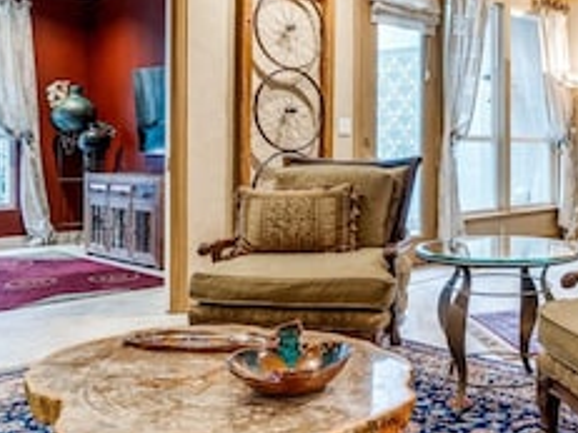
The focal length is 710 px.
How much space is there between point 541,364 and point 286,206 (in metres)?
1.70

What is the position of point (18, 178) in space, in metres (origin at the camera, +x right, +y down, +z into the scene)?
(-2.56, -0.41, 8.24)

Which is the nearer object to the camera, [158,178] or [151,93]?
[158,178]

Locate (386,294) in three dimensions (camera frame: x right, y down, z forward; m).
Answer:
(0.44, 0.34, 3.15)

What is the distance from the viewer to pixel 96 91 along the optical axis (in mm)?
8458

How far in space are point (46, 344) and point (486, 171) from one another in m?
4.03

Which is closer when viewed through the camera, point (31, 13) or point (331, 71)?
point (331, 71)

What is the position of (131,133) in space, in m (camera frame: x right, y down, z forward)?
(-1.49, -0.87, 8.00)

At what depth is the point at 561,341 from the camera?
214 centimetres

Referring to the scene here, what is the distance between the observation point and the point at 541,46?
673 cm

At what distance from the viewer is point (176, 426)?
5.65 feet

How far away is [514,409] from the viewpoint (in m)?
2.70

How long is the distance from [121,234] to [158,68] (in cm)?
166

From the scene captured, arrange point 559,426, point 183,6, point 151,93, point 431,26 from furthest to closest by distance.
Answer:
point 151,93 → point 431,26 → point 183,6 → point 559,426

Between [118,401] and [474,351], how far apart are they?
204cm

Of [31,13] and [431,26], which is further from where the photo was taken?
[31,13]

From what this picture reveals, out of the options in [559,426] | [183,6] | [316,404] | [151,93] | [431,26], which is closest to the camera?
[316,404]

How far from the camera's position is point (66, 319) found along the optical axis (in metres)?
4.69

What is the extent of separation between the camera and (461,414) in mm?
2703

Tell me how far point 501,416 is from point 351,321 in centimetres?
79

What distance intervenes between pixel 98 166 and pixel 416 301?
15.0 feet

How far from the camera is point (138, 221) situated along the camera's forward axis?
6.61 metres

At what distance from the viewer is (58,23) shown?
8.37m
